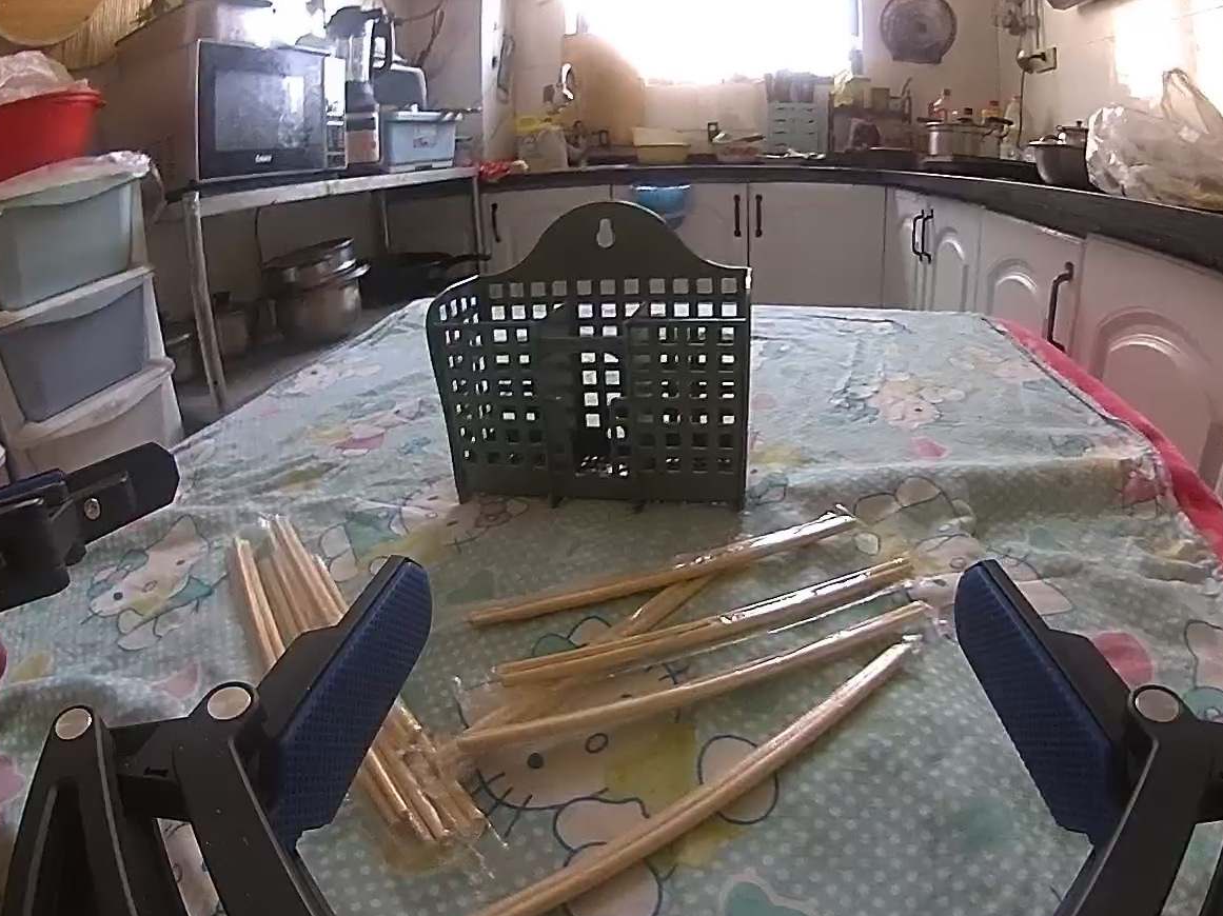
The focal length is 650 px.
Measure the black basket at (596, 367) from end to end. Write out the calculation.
Real span ≈ 17.4 cm
Edge pixels: (584, 496), (591, 204)
Span in the image = √((591 - 584)² + (496 - 204)²) = 292 px
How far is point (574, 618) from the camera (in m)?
0.267
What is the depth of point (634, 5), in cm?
225.7
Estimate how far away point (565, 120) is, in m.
2.219
